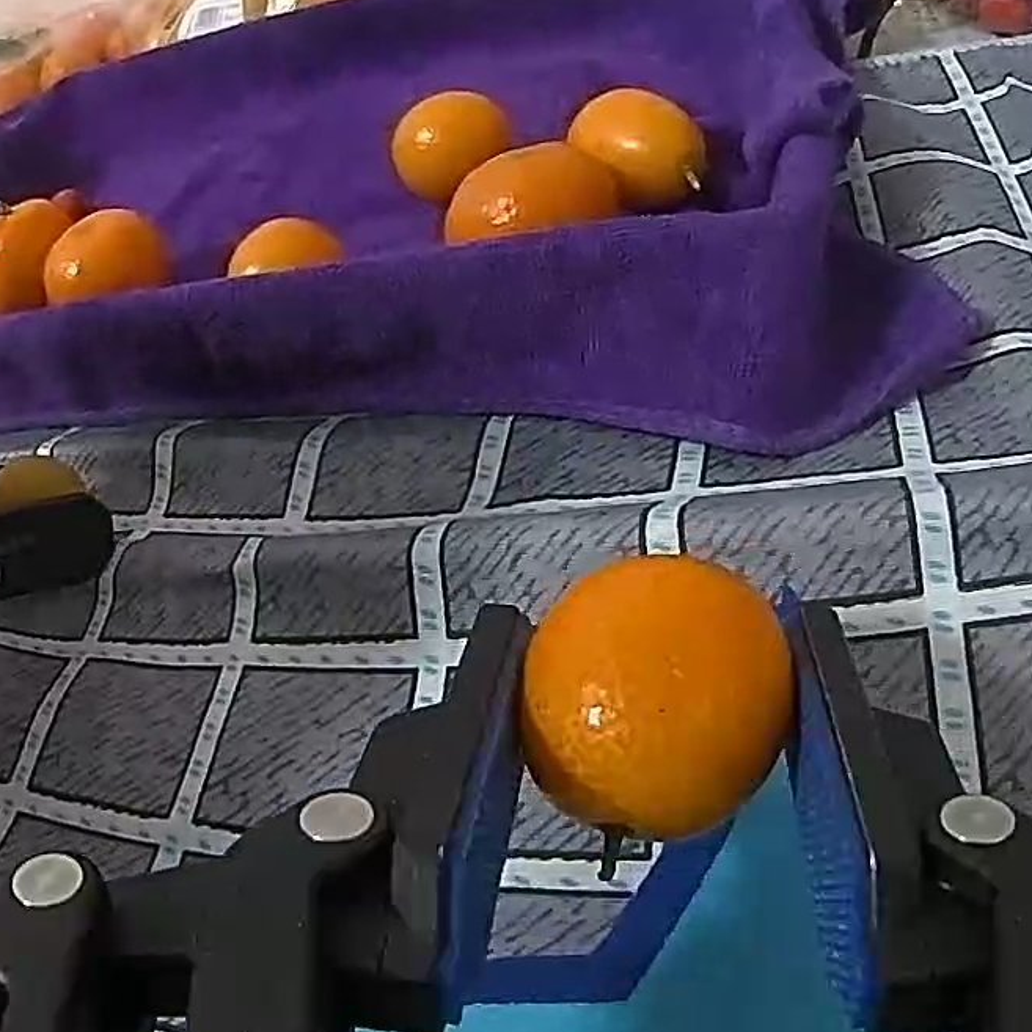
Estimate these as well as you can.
Wider than 7 centimetres? I mean the orange at 658,679. Return JSON. -> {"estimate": false}
camera to the purple towel distance pls
Answer in cm. Return JSON. -> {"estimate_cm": 18.1}
